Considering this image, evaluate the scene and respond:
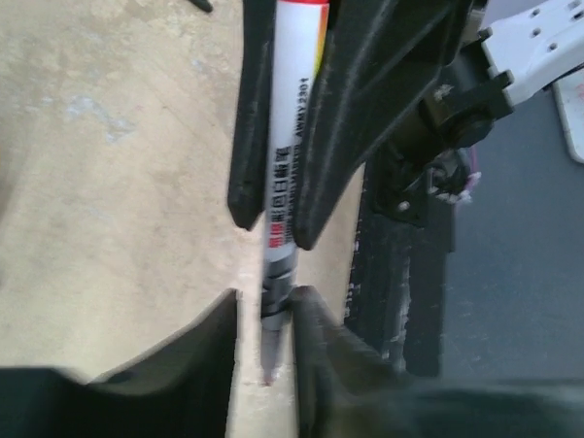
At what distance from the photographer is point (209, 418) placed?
3.43 inches

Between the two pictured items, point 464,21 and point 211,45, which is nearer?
point 464,21

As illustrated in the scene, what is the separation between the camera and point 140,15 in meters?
0.421

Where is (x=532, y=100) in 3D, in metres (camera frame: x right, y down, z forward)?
(0.384, -0.189, 0.661)

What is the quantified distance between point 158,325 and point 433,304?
275mm

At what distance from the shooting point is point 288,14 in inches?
3.32

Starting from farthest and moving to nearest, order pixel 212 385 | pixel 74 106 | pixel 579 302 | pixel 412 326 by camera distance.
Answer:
pixel 579 302, pixel 412 326, pixel 74 106, pixel 212 385

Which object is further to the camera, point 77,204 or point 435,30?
point 77,204

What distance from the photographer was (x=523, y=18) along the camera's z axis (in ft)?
1.128

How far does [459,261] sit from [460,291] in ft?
0.117

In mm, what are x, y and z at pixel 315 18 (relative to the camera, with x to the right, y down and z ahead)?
(5, -41, 85)

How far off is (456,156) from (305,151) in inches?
18.48

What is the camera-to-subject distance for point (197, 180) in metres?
0.381

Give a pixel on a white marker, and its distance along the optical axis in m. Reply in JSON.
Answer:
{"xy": [282, 134], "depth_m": 0.096}

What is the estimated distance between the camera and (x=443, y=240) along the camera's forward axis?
18.55 inches

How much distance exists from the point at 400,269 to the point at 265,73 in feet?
1.210

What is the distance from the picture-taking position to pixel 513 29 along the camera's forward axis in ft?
1.145

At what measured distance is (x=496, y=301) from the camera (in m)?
0.472
